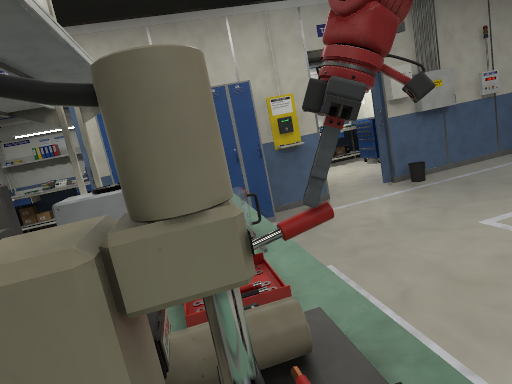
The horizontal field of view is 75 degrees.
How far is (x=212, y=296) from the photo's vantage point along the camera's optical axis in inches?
8.45

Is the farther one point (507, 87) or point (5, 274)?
point (507, 87)

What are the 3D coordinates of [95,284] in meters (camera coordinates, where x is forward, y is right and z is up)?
(0.166, -0.079, -0.046)

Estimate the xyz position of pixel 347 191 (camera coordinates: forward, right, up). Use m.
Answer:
(5.254, 1.438, 0.008)

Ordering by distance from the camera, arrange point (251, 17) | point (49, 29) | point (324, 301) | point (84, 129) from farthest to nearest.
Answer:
1. point (251, 17)
2. point (84, 129)
3. point (49, 29)
4. point (324, 301)

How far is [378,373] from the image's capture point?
0.380m

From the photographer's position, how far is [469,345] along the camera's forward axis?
158.3 cm

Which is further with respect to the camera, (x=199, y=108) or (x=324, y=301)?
(x=324, y=301)

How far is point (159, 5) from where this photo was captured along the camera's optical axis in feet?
23.118

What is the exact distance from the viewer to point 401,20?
37.2 cm

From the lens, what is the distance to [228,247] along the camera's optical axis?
188mm

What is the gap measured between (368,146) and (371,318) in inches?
293.46

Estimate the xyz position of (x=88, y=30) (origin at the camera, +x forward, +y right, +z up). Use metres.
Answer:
(3.987, -1.997, 1.926)

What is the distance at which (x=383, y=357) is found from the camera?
0.425 meters

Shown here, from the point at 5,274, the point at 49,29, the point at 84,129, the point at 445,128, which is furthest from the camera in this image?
the point at 445,128

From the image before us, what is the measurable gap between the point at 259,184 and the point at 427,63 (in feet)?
10.530

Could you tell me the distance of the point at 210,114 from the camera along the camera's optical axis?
19.4 cm

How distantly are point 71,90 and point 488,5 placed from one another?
6.824m

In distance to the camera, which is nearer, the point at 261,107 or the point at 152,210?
the point at 152,210

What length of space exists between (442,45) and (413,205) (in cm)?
285.2

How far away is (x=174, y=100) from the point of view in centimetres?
17.5

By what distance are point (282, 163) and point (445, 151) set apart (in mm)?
2722

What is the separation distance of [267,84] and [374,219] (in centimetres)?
228.3
